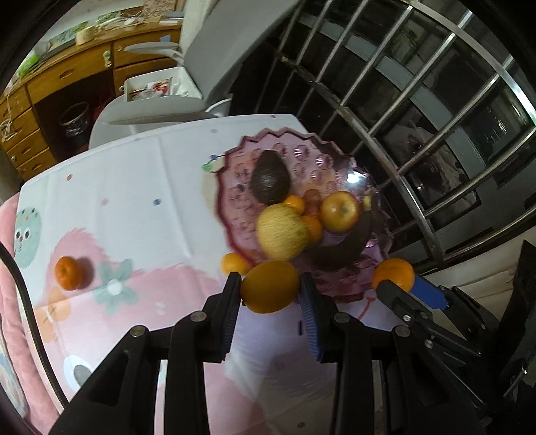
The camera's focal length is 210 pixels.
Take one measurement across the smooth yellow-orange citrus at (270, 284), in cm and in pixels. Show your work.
True size ≈ 3.0 cm
Edges: (270, 260), (270, 313)
Size in pixels = 313 - 260 = 53 px
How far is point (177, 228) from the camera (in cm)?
26.2
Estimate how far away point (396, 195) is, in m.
0.42
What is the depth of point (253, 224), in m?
0.27
